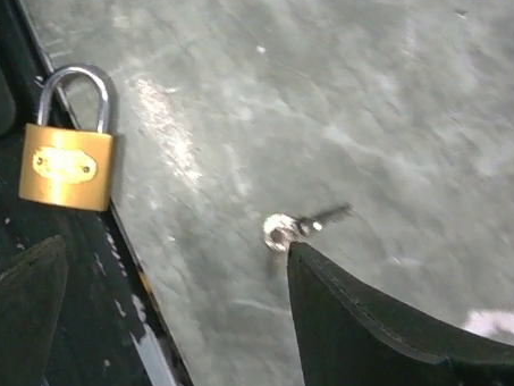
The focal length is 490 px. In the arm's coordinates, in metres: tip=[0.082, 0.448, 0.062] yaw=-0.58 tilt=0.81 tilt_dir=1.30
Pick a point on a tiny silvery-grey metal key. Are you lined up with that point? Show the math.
Tiny silvery-grey metal key: at (288, 229)
Where the gripper would land if lowered vertically: (216, 225)
Gap right in the picture ≈ 0.028 m
Gap up in the picture ≈ 0.001 m
Picture right, in the arm's axes = (cos(yaw), sin(yaw)) = (cos(-0.58), sin(-0.58)) = (0.836, -0.548)
Picture up, in the arm's axes = (-sin(yaw), cos(yaw)) = (0.548, 0.836)
Move = gap right × picture right + gap up × picture up = 0.028 × (0.836, -0.548) + 0.001 × (0.548, 0.836) = (0.024, -0.015) m
Goal = tip + move = (0.082, 0.448) + (0.024, -0.015) = (0.106, 0.433) m
Distance to move = √(0.024² + (-0.015)²) = 0.028 m
Lined up (within 0.02 m)? 0.028 ≥ 0.02, so no
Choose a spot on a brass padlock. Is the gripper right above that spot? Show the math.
Brass padlock: at (68, 156)
Where the gripper would land if lowered vertically: (216, 225)
Gap right in the picture ≈ -0.058 m
Gap up in the picture ≈ 0.028 m
Picture right, in the arm's axes = (cos(yaw), sin(yaw)) = (cos(-0.58), sin(-0.58)) = (0.836, -0.548)
Picture up, in the arm's axes = (-sin(yaw), cos(yaw)) = (0.548, 0.836)
Move = gap right × picture right + gap up × picture up = -0.058 × (0.836, -0.548) + 0.028 × (0.548, 0.836) = (-0.033, 0.055) m
Goal = tip + move = (0.082, 0.448) + (-0.033, 0.055) = (0.049, 0.503) m
Distance to move = √((-0.033)² + 0.055²) = 0.064 m
Lined up (within 0.02 m)? 0.064 ≥ 0.02, so no
